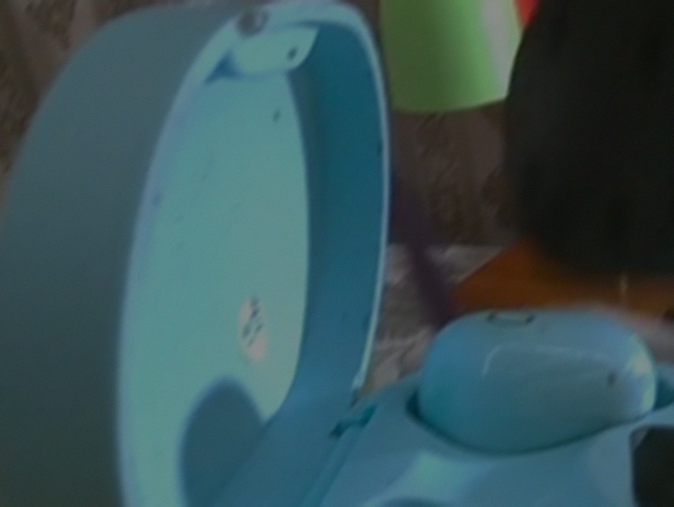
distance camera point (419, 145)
approx. 879 millimetres
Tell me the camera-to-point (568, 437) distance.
approx. 82 millimetres
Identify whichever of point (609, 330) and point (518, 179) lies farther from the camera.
point (518, 179)
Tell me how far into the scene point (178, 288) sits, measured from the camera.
approx. 76 millimetres
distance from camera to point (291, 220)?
approx. 97 millimetres
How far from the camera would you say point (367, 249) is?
approx. 103 millimetres
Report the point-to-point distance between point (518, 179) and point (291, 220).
approx. 92 millimetres
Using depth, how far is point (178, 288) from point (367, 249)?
approx. 31 millimetres
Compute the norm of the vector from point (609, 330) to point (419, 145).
approx. 800 millimetres
